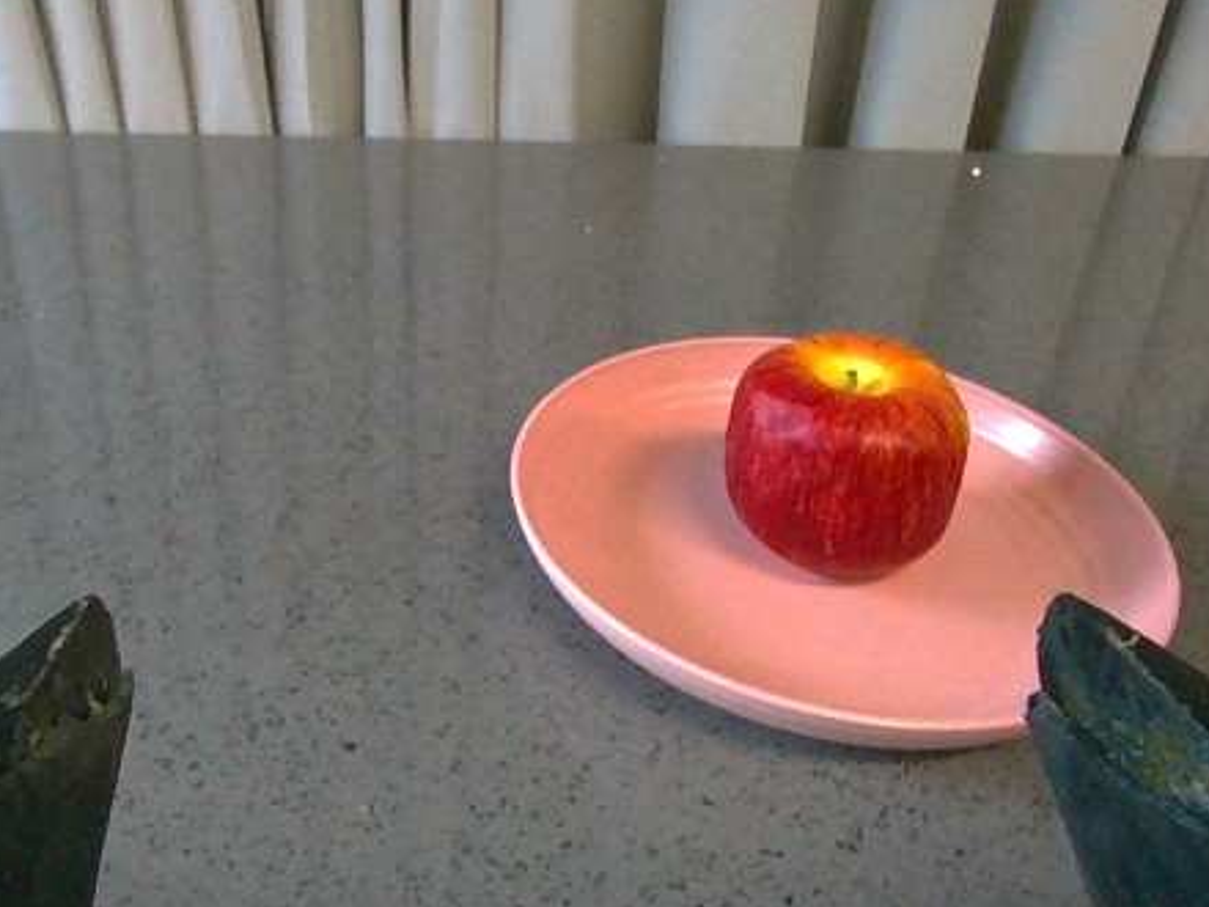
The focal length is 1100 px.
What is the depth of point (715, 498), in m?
0.374
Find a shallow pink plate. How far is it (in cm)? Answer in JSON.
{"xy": [916, 655], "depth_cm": 31.4}
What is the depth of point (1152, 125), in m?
0.727
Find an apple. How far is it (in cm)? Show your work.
Pixel: (850, 421)
Edge pixels: (813, 574), (873, 336)
Apparent size = sqrt((873 - 813)**2 + (574 - 336)**2) = 245 px
Real size ~ 7.3 cm
Depth = focal length * real size / apparent size = 1100 * 7.3 / 245 = 32.8 cm
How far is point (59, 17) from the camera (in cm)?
70.8
